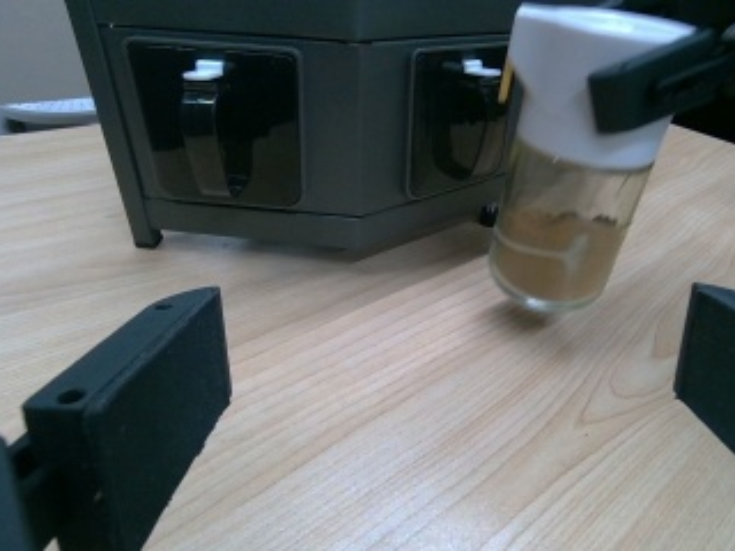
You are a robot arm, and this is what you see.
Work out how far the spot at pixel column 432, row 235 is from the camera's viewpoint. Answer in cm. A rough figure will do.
The spot at pixel column 432, row 235 sits about 38cm away.
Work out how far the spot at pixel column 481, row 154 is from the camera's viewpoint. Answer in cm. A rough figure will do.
The spot at pixel column 481, row 154 sits about 32cm away.
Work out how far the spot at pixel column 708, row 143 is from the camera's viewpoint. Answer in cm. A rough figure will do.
The spot at pixel column 708, row 143 sits about 62cm away.
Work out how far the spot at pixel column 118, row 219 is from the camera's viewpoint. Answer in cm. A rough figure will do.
The spot at pixel column 118, row 219 sits about 38cm away.
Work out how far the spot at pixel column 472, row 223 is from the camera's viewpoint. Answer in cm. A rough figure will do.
The spot at pixel column 472, row 223 sits about 40cm away.
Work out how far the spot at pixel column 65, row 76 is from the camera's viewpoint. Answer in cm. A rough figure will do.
The spot at pixel column 65, row 76 sits about 138cm away.
